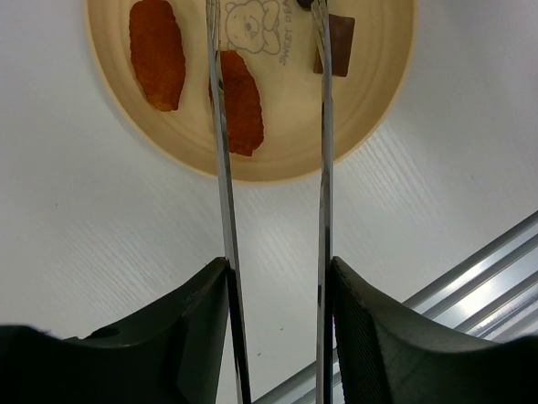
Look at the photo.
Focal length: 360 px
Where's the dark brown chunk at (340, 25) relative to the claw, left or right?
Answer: right
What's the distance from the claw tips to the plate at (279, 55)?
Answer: 15.7 centimetres
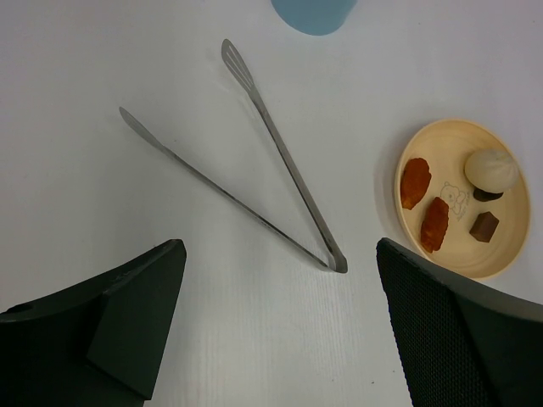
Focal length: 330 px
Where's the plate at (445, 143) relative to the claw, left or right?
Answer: right
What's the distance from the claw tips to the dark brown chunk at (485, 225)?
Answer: 36.4 centimetres
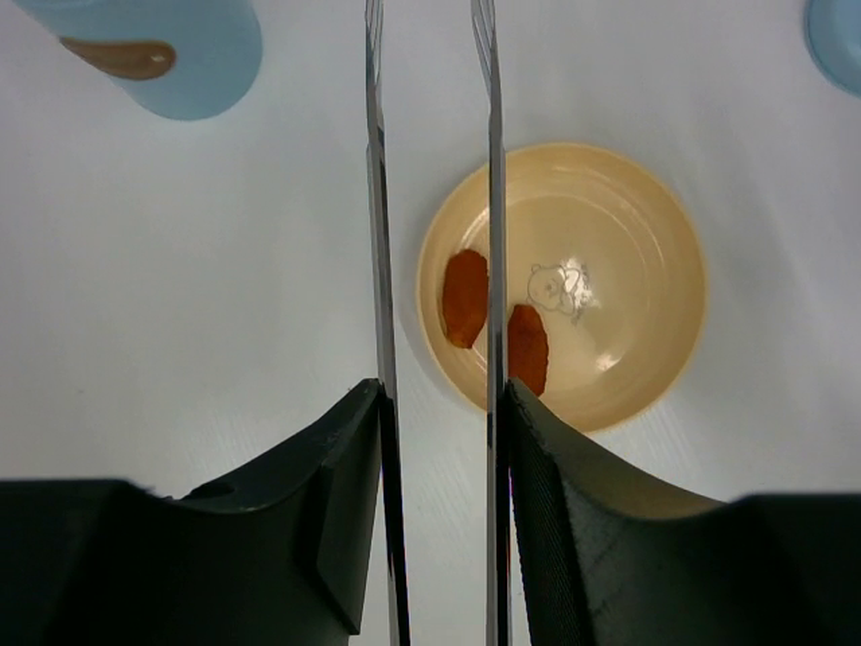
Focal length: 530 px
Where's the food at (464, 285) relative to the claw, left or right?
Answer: right
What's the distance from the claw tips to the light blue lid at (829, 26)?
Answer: 42.4 centimetres
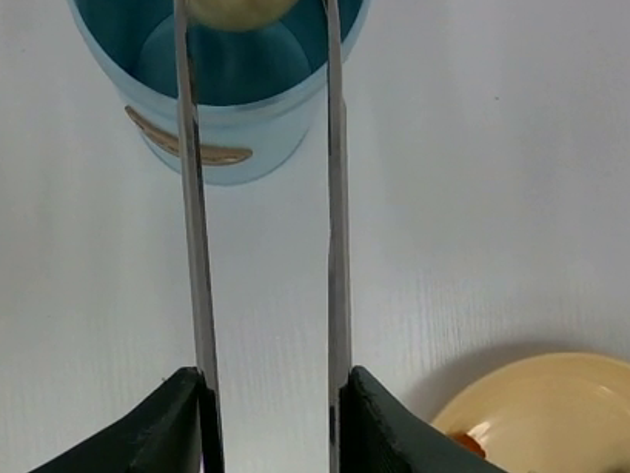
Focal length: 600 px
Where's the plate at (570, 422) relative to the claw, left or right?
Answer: right
